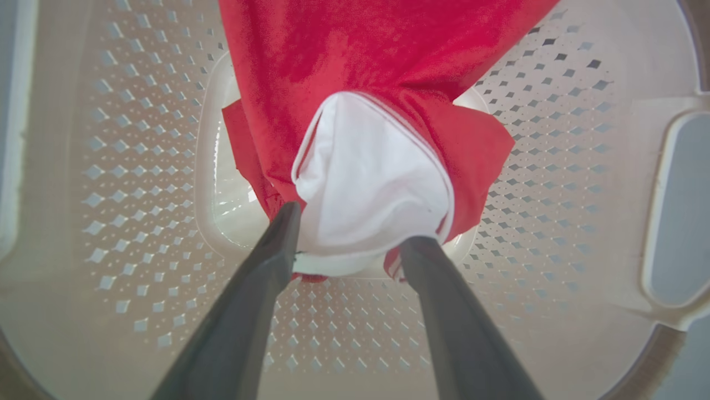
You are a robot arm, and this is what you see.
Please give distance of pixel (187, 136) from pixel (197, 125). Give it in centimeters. Best guess: 1.3 cm.
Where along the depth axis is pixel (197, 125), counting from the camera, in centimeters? The camera is 19.3 cm from pixel (197, 125).
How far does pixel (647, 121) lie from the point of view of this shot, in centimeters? Roughly 15.3 cm from the viewpoint.
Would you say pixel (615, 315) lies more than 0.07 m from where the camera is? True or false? true
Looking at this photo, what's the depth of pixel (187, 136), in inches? That's 7.3 in.
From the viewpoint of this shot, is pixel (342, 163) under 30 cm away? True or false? true
